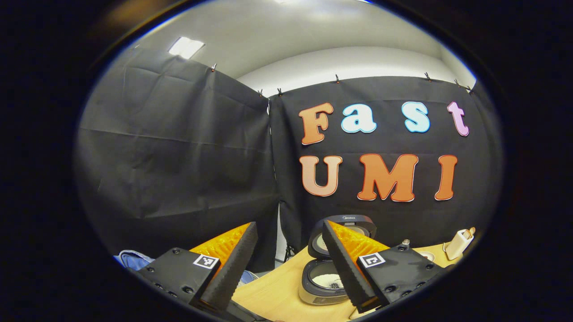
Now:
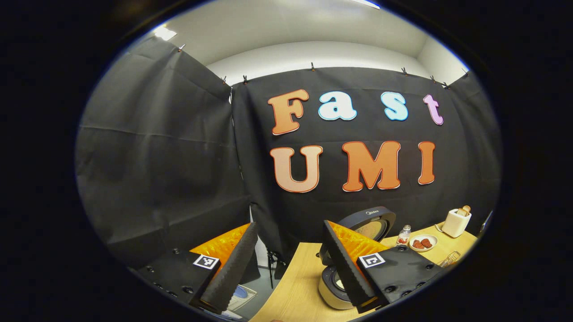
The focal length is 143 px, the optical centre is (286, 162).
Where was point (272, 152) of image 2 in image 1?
[301, 159]
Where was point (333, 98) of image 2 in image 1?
[355, 111]
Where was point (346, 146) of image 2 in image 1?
[363, 157]
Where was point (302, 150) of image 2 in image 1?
[325, 159]
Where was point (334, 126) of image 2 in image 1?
[355, 138]
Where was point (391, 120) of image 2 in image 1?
[411, 132]
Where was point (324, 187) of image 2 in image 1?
[341, 193]
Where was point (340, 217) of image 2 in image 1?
hidden
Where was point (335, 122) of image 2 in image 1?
[356, 134]
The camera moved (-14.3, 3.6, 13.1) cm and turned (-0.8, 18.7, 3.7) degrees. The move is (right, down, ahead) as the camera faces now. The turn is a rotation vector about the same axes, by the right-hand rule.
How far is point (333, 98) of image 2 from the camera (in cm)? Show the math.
In image 1: (355, 111)
Lens distortion: too large to triangulate
Depth by eye ≈ 79.3 cm
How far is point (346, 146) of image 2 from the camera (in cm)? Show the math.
In image 1: (363, 157)
Lens distortion: too large to triangulate
Depth by eye ≈ 75.3 cm
